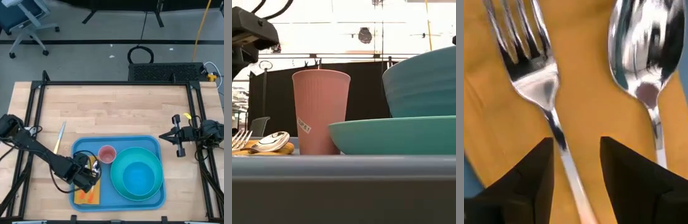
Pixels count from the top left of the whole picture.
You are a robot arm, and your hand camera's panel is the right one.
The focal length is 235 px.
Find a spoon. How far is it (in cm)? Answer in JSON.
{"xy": [649, 36], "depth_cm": 11.7}
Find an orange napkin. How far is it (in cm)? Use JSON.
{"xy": [465, 79], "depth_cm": 12.0}
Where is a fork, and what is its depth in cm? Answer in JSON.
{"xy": [533, 79], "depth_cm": 11.9}
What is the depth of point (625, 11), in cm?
11.4
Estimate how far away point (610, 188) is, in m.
0.091
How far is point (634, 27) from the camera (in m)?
0.116
